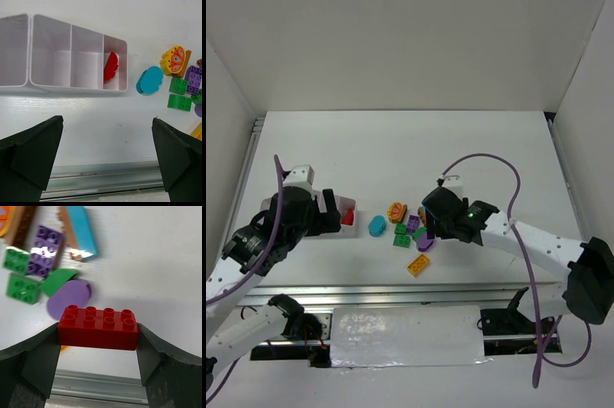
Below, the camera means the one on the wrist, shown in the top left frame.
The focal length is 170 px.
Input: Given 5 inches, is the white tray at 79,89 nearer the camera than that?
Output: no
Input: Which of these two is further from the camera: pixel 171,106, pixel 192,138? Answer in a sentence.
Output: It would be pixel 171,106.
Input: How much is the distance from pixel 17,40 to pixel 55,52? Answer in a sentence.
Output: My estimate is 3.3 inches.
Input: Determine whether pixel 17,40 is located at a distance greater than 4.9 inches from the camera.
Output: yes
